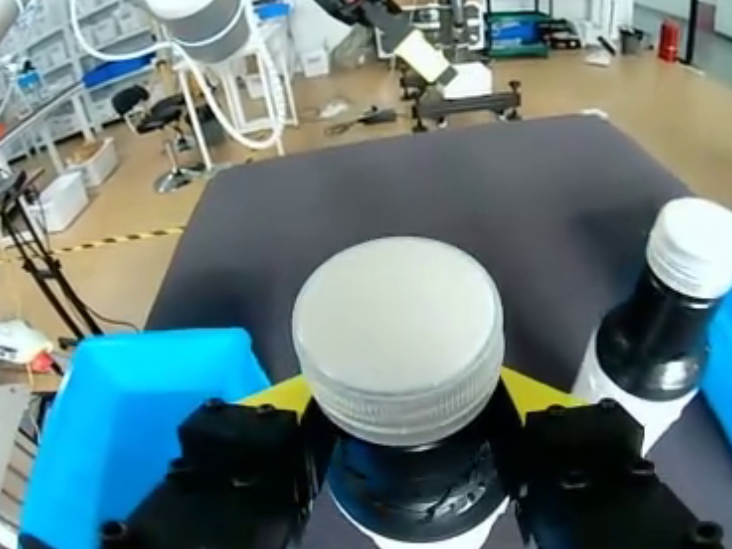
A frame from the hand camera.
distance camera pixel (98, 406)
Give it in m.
0.30 metres from the camera.
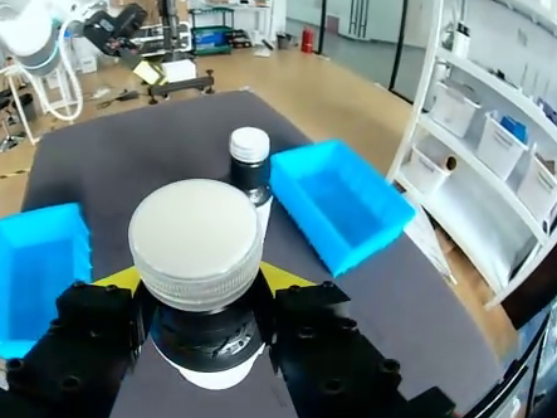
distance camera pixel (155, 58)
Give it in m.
2.81 metres from the camera.
